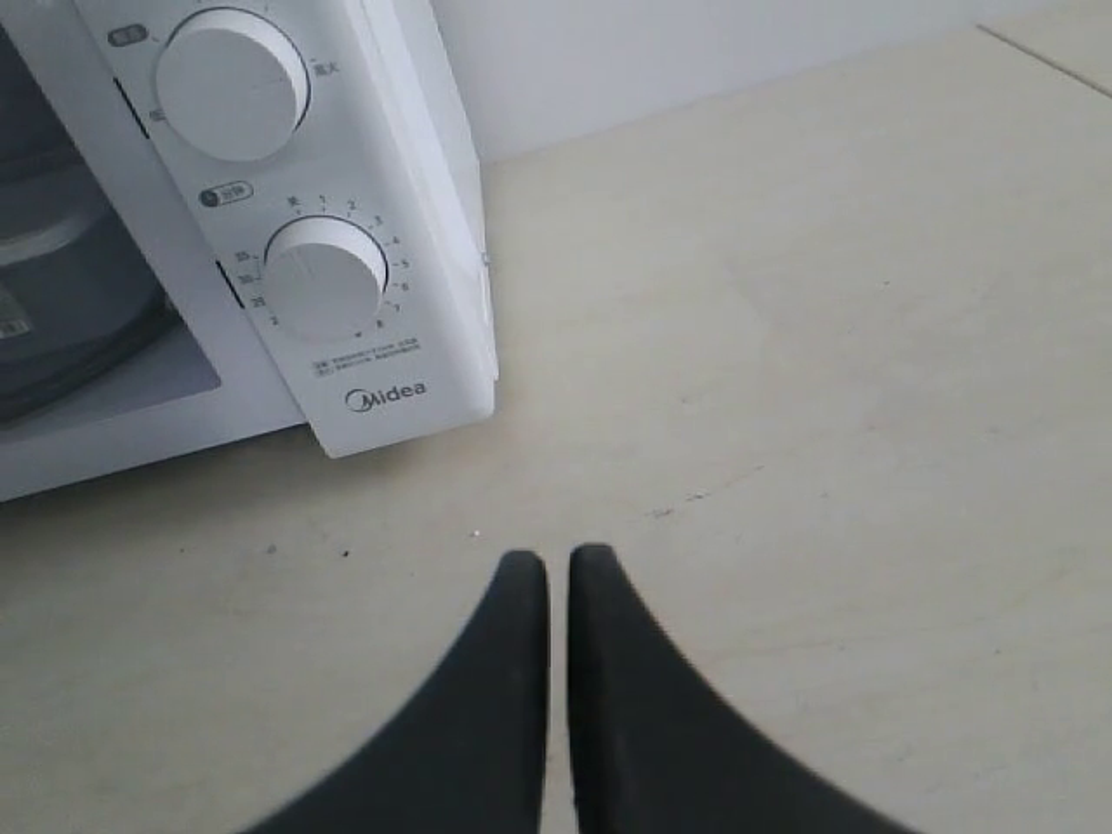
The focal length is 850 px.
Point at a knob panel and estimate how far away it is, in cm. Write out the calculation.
Position in the image: (322, 275)
Endpoints: (325, 216), (325, 339)
Size in the image = 339 - 216 = 123 px
Physical size ~ 4.9 cm
Depth = focal length * physical size / size in the image = 850 * 4.9 / 123 = 33.9 cm
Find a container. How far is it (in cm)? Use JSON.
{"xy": [54, 296], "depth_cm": 43.4}
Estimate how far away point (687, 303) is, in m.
0.449
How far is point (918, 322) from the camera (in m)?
0.390
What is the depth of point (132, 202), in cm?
33.8
